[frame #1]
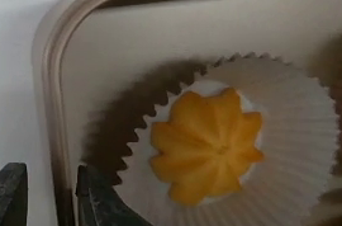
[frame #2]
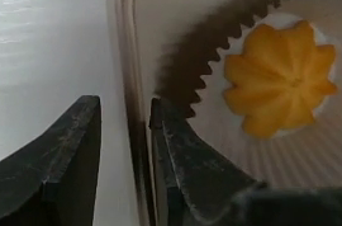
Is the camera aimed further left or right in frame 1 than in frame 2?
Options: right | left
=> right
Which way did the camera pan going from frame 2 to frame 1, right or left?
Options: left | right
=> right
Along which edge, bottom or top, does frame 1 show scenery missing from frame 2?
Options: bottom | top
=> top
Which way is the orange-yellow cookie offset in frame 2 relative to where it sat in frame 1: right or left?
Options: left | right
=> right
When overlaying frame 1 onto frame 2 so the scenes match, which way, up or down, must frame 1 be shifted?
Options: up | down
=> up
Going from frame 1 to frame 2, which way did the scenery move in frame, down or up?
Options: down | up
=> up
